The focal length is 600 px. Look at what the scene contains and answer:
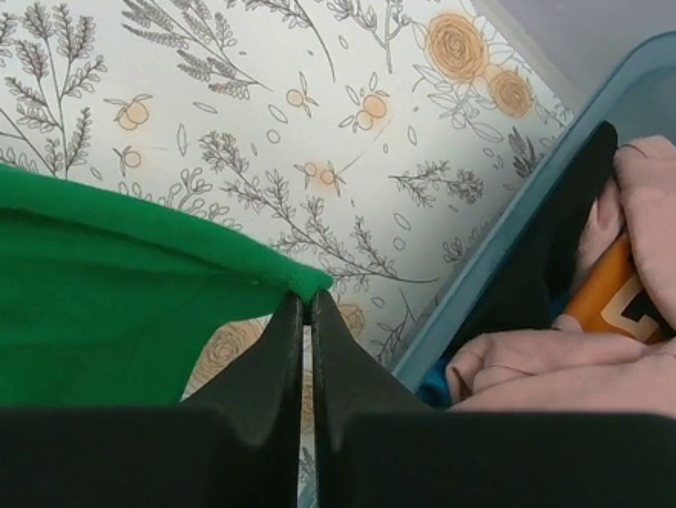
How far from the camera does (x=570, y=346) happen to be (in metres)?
0.212

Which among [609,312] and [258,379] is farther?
[609,312]

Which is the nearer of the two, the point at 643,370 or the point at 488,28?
the point at 643,370

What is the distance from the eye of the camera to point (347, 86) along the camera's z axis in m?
0.293

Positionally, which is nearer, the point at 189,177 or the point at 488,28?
the point at 189,177

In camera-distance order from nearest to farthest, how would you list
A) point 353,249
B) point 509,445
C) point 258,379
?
point 509,445 < point 258,379 < point 353,249

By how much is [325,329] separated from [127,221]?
0.071 meters

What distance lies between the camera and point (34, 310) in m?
0.176

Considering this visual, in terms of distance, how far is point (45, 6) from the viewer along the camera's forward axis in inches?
9.39

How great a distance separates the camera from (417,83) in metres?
0.311

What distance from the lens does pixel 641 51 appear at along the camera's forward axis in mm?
264

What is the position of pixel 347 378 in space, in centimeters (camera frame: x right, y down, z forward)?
(0.1, 1.9, 9.2)

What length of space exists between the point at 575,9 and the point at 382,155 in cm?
15.2

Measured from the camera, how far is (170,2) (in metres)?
0.261

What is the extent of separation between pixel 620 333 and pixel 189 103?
0.657ft

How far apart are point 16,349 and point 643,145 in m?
0.279

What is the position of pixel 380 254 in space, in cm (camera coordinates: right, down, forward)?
(2.0, 0.0, 28.9)

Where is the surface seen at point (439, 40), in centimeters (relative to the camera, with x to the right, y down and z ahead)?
(5.4, -11.5, 32.0)

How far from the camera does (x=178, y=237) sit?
0.511ft

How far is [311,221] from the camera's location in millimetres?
277

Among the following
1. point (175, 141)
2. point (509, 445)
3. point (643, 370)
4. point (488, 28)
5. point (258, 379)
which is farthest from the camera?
point (488, 28)

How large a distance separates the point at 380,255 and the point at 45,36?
0.573 ft

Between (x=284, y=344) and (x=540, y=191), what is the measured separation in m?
0.156
